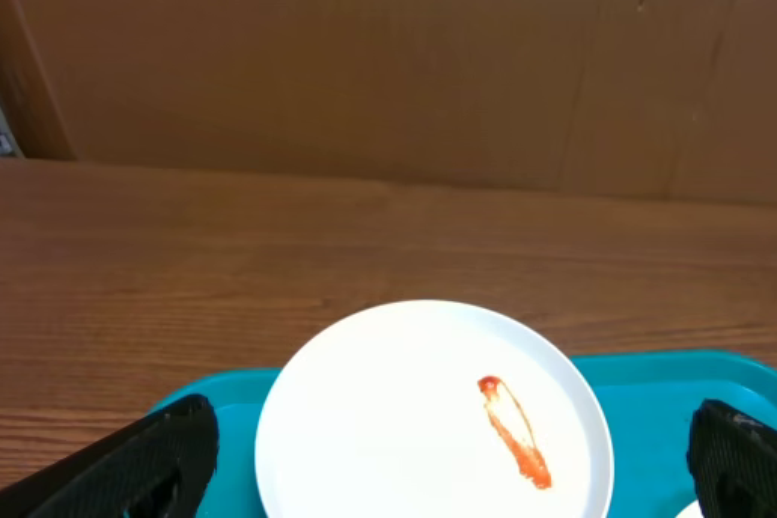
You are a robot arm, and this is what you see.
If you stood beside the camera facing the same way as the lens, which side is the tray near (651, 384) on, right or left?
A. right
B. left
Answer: A. right
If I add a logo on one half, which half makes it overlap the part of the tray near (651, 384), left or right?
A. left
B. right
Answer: B. right
